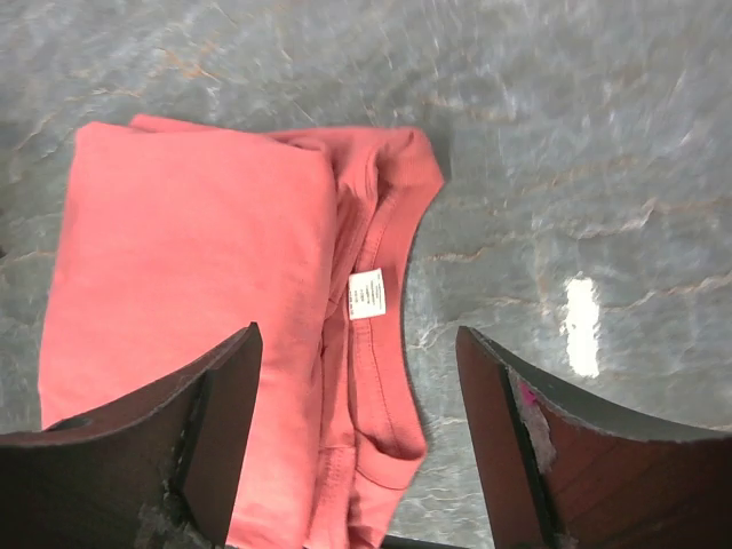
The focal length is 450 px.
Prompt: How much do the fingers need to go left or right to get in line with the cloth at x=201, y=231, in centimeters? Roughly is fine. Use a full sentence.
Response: In the left-right direction, the cloth at x=201, y=231 is displaced from the claw by 9cm left.

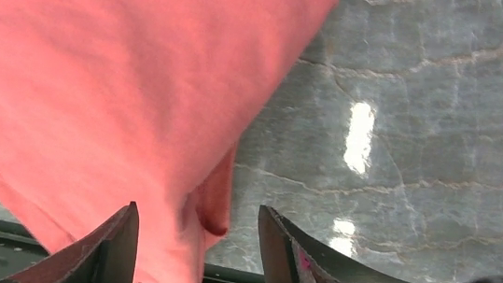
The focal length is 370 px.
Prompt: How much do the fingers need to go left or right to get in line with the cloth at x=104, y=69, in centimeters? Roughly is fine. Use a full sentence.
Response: In the left-right direction, the cloth at x=104, y=69 is displaced from the claw by 5cm left.

